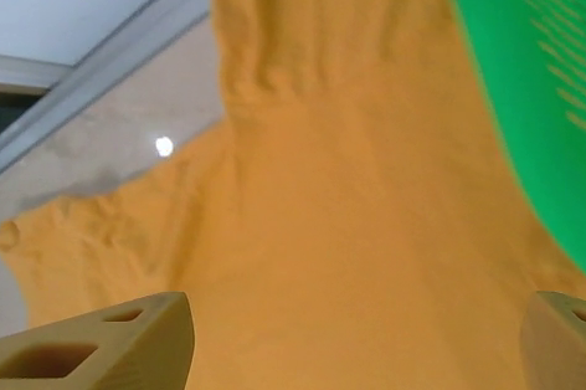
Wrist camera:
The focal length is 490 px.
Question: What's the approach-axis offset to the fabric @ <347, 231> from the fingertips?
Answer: 153 mm along the approach axis.

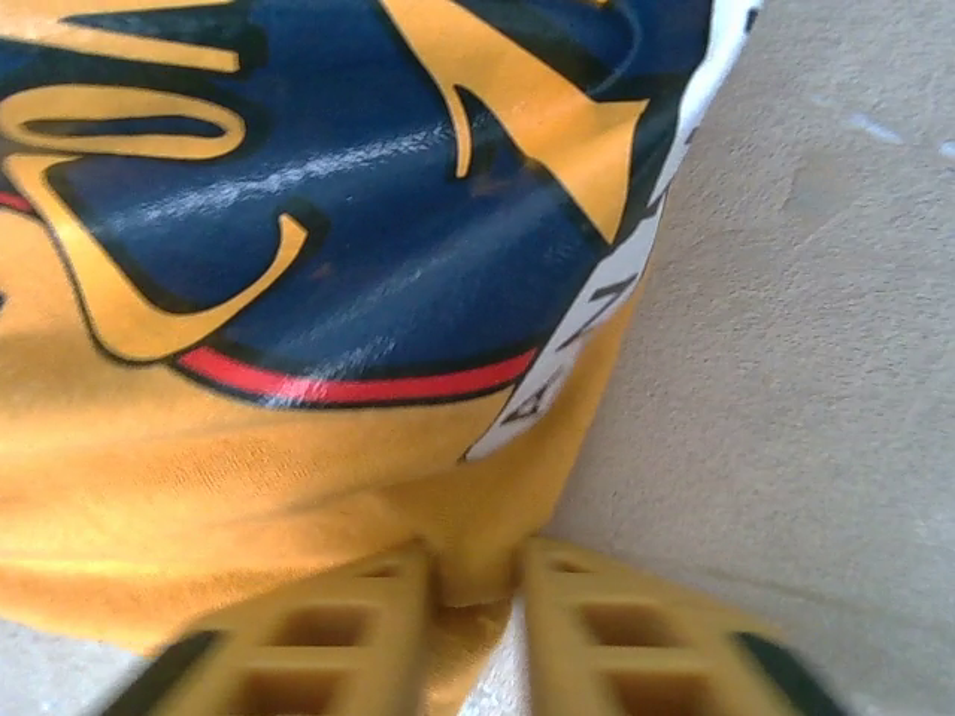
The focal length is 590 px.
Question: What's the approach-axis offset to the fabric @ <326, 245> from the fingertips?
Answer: 8 mm along the approach axis.

